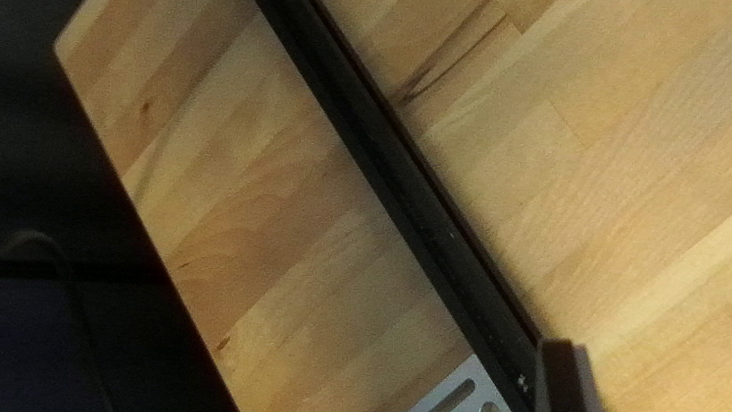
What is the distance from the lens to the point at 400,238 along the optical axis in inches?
16.21

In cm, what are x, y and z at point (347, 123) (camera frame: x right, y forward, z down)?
(-0.7, 40.8, -3.4)

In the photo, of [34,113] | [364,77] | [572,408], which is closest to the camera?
[572,408]

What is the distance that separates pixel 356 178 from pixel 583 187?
11.1cm

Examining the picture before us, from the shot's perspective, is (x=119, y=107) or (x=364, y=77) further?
(x=119, y=107)

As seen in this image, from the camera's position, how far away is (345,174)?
433mm

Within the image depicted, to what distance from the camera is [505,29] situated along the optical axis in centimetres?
39.0

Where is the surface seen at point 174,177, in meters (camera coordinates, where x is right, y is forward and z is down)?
(-0.097, 0.499, -0.013)

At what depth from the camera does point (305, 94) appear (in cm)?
45.2

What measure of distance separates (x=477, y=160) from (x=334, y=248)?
0.270 feet

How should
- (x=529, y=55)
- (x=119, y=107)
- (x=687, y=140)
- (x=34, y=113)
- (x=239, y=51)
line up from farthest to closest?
(x=34, y=113)
(x=119, y=107)
(x=239, y=51)
(x=529, y=55)
(x=687, y=140)

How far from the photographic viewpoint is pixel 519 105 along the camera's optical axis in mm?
383

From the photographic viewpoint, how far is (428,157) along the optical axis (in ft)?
1.33

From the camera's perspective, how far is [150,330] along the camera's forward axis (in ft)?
3.21

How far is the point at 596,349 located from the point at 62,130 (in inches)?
22.64

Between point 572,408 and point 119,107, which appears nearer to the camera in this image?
point 572,408

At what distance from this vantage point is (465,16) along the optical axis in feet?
1.32

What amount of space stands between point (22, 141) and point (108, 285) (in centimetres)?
22.5

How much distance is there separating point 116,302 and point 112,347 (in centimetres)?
5.4

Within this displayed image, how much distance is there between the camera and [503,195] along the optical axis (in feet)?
1.26

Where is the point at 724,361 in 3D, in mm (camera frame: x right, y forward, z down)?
(128, 321, 55)

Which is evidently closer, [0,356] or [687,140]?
[687,140]

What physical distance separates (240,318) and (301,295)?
0.131 ft
